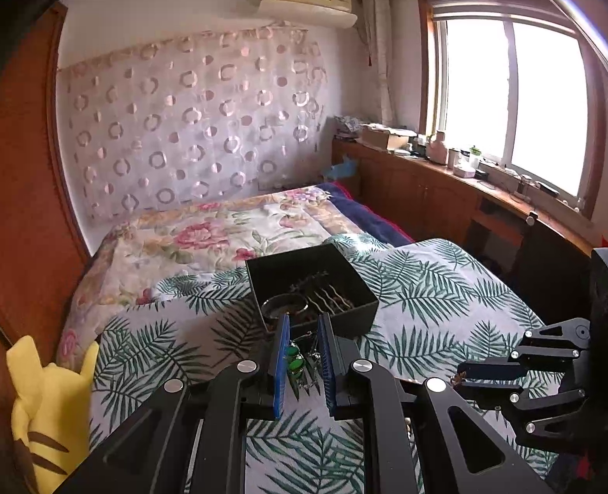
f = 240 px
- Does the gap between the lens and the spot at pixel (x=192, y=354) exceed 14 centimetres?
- yes
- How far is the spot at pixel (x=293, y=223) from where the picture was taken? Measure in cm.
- It's roughly 114.4 centimetres from the lens.
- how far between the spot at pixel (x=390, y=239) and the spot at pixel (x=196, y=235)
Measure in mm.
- It comes to 891 millimetres.
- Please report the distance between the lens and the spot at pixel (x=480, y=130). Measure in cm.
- The depth is 131.1 centimetres.
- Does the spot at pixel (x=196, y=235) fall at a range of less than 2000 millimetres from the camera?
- yes
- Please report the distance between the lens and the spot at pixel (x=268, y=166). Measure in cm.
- Its depth is about 205.7 centimetres.
